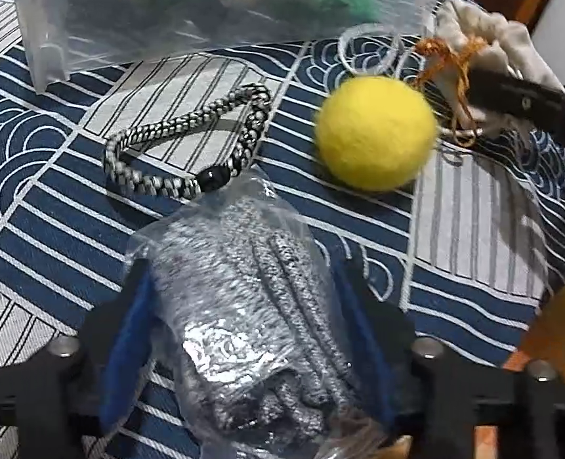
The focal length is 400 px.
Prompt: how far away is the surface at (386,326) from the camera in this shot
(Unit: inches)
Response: 3.7 inches

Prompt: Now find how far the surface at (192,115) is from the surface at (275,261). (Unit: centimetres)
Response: 8.6 centimetres

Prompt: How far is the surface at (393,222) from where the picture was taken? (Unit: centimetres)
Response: 15.9 centimetres

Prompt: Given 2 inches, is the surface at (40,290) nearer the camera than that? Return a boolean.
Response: false

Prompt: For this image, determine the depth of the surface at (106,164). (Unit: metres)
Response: 0.143 metres

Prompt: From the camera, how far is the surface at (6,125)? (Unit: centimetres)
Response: 14.0 centimetres

